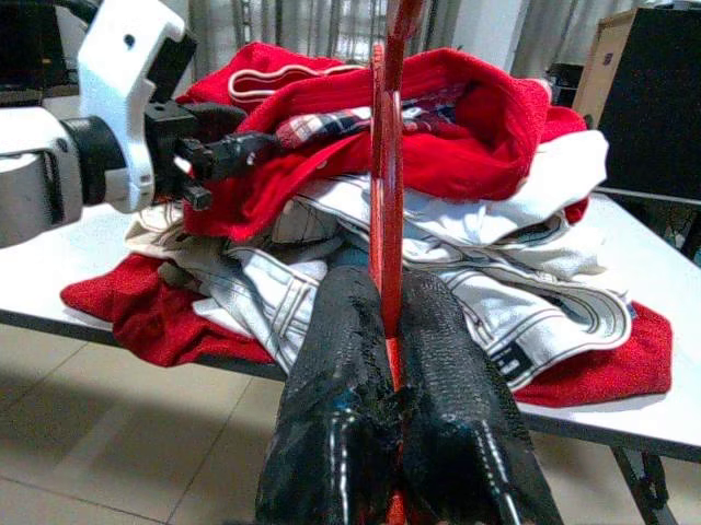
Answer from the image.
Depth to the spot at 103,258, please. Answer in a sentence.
Its depth is about 0.447 m.
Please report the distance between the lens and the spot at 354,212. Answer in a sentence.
Its depth is about 0.327 m.
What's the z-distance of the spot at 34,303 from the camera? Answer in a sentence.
I'd say 0.371 m.
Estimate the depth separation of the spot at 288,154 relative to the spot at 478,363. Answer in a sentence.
Depth difference is 0.266 m.
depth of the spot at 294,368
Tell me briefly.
Depth: 0.066 m.
